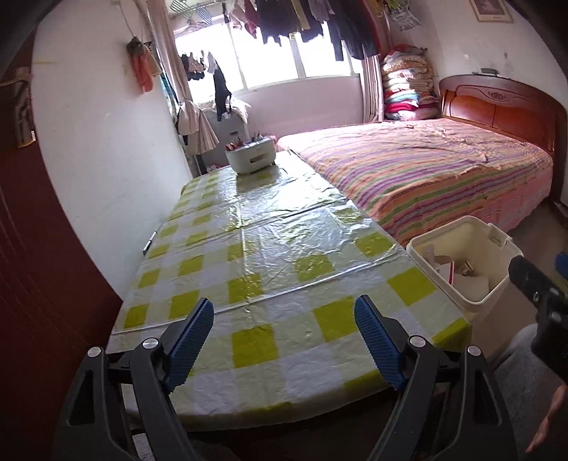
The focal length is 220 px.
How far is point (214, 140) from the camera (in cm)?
179.1
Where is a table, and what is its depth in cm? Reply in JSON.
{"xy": [270, 270], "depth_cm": 35.8}
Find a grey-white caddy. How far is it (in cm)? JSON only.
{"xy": [251, 156], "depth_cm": 83.4}
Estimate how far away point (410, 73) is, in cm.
165.9
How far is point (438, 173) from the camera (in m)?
0.514
